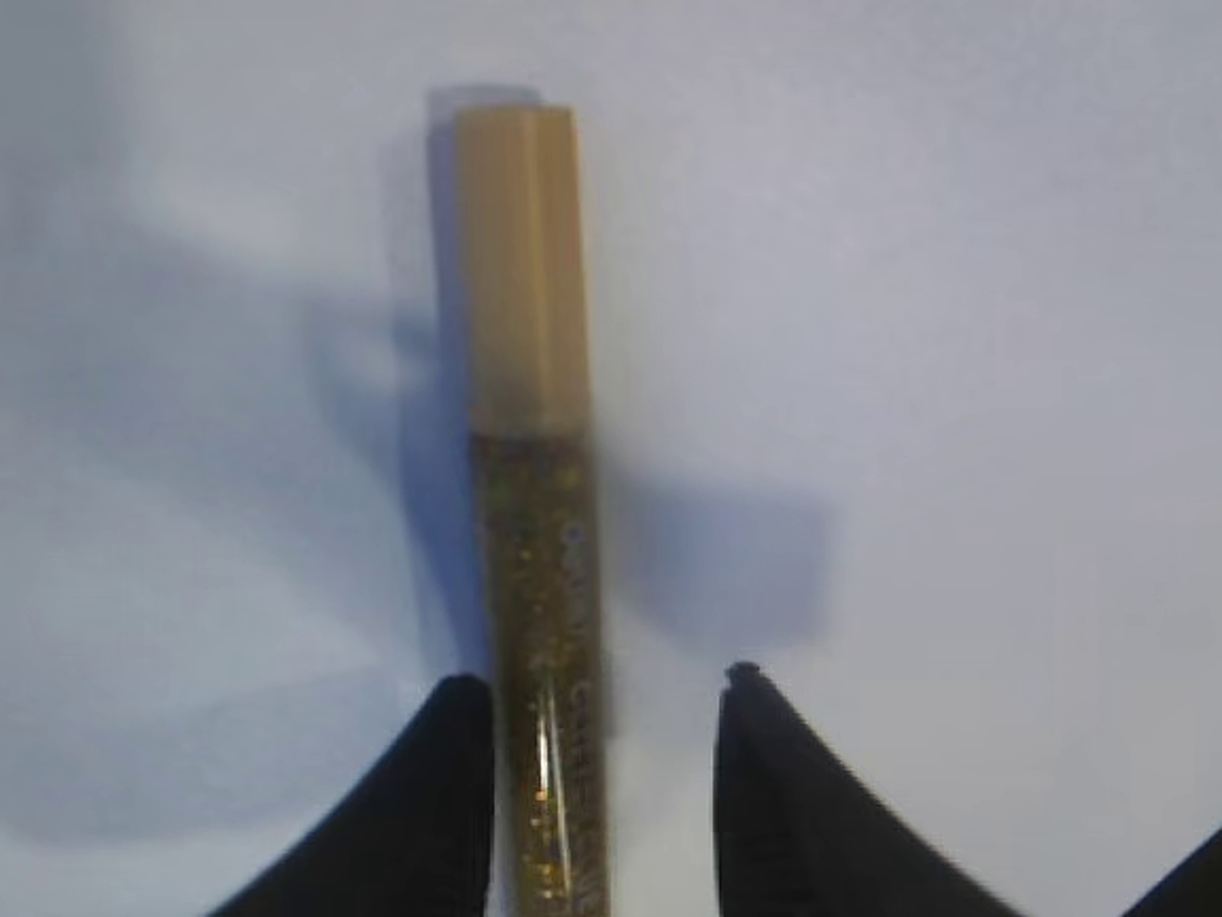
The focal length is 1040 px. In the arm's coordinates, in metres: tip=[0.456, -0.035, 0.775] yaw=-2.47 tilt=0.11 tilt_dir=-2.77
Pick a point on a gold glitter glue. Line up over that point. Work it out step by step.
Gold glitter glue: at (539, 637)
Going straight down, the gripper lands at: (603, 723)
Offset right in the picture ~ -0.007 m
Offset up in the picture ~ 0.012 m
Picture right, in the arm's axes = (cos(yaw), sin(yaw)) = (cos(-2.47), sin(-2.47)) = (-0.783, -0.622)
Picture up, in the arm's axes = (-sin(yaw), cos(yaw)) = (0.622, -0.783)
Move = offset right * picture right + offset up * picture up = -0.007 * (-0.783, -0.622) + 0.012 * (0.622, -0.783) = (0.013, -0.005) m
Goal = tip + move = (0.456, -0.035) + (0.013, -0.005) = (0.469, -0.040) m
Length of the move = sqrt(0.013**2 + (-0.005)**2) = 0.014 m
Lined up before the move (within 0.02 m)? 0.014 < 0.02, so yes
